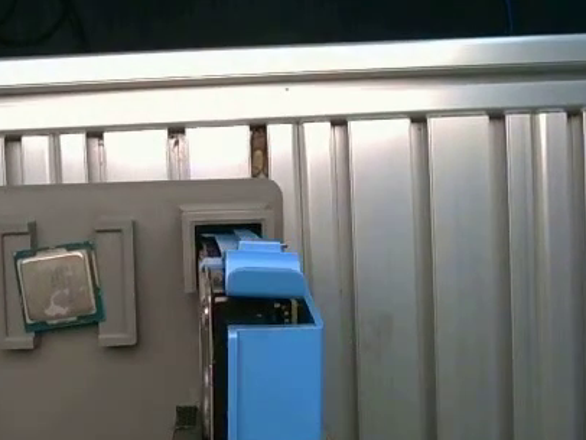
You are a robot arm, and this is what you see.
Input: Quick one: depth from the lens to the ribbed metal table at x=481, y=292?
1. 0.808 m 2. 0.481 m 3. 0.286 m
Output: 3
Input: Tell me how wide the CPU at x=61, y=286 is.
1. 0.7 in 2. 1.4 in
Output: 2
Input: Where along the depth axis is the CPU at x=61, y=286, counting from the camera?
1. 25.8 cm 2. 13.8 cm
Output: 1
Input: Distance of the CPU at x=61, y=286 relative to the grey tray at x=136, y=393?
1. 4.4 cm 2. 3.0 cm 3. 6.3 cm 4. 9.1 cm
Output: 3
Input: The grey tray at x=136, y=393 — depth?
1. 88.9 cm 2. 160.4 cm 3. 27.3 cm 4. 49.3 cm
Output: 3
